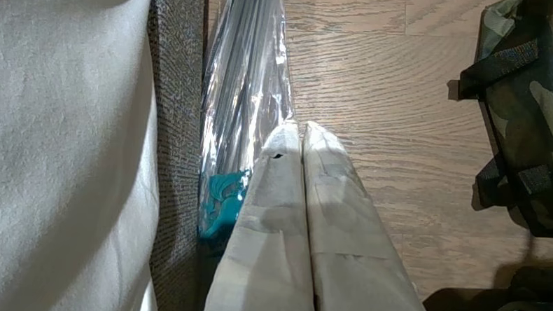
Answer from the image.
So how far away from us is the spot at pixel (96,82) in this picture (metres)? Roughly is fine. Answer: About 0.18 metres.
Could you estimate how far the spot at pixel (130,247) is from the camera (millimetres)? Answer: About 219 millimetres.
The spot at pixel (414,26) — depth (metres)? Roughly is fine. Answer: About 0.61 metres.
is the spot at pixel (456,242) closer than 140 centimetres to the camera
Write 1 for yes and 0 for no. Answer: 1
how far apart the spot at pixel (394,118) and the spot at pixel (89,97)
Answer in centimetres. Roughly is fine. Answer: About 49 centimetres.
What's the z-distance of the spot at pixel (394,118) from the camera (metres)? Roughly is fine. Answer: About 0.61 metres.
